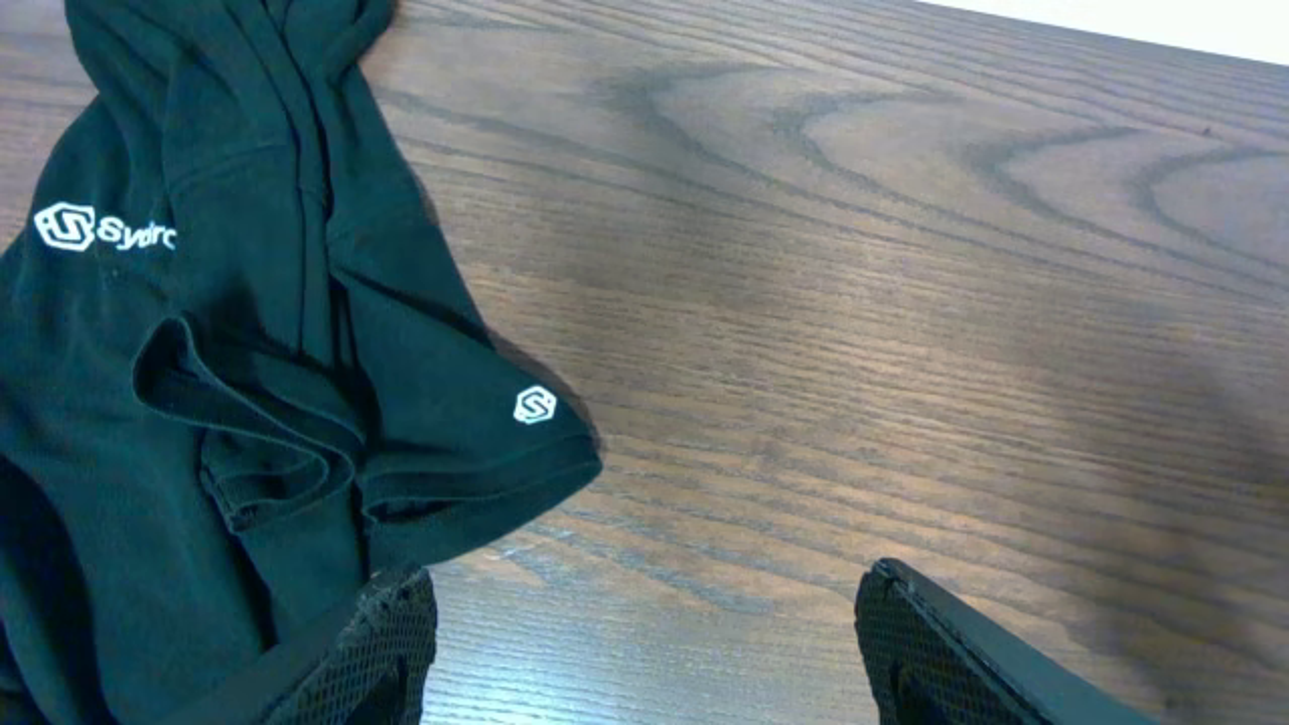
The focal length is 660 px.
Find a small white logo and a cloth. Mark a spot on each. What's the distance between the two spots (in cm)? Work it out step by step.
Small white logo: at (65, 220), depth ≈ 29.1 cm
Cloth: at (278, 433), depth ≈ 25.4 cm
Gap across the image ≈ 15.0 cm
Depth gap = 29.1 - 25.4 = 3.7 cm
Total distance = √(gap across the image² + depth gap²) = √(15.0² + 3.7²) = 15.4 cm
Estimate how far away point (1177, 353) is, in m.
0.342
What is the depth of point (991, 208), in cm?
35.4
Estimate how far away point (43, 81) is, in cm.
32.5
